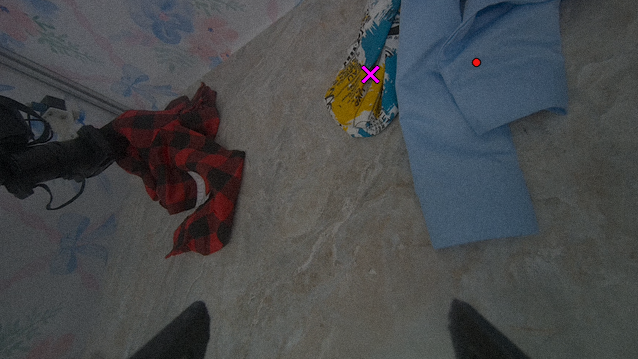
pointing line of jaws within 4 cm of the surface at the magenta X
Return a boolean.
false
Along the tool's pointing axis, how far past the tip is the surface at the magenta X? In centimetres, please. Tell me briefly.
28.6 cm forward.
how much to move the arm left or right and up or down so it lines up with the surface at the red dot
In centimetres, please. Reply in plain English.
Needs 15.3 cm right and 6.3 cm up to point at the surface at the red dot.
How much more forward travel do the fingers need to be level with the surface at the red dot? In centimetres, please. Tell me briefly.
22.1 cm forward.
